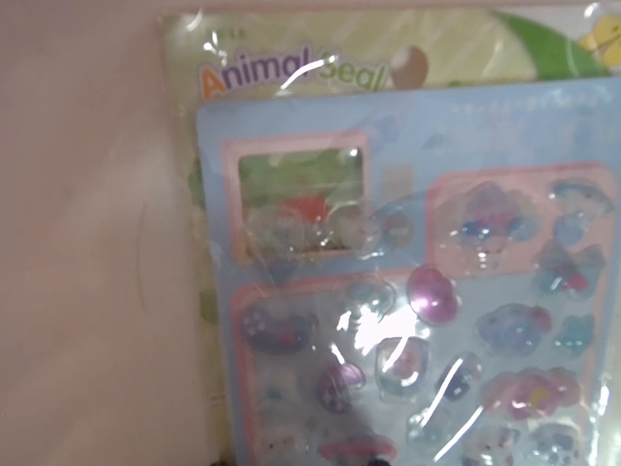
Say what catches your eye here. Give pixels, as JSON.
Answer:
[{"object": "blue film-wrapped sticker sheet", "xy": [429, 315]}]

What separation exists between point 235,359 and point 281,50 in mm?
62

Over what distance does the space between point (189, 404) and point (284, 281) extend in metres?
0.04

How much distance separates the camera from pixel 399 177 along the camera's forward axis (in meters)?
0.09

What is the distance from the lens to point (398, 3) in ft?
0.28

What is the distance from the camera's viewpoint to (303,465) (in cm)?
9.1

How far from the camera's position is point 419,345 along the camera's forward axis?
9.3 cm

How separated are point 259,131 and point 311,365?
0.164 ft

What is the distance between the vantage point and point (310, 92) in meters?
0.08

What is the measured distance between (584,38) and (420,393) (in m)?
0.08

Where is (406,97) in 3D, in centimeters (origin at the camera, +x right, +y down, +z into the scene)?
(2.0, -2.6, 8.4)

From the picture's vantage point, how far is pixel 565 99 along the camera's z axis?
3.49 inches

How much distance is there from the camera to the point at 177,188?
0.08 meters

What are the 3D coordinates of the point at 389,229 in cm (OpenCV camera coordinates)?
(1.7, 0.0, 8.8)

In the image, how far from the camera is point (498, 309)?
94mm
